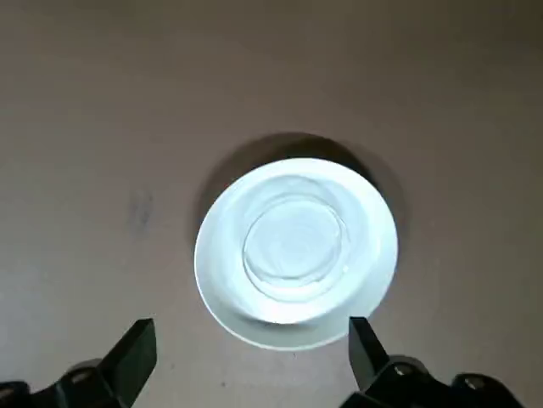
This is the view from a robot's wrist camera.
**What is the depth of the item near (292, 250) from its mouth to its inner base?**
16 mm

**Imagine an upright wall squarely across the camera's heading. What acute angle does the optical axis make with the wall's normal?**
73°

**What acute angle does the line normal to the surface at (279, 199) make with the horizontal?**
85°

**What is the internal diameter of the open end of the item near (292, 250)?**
177 mm

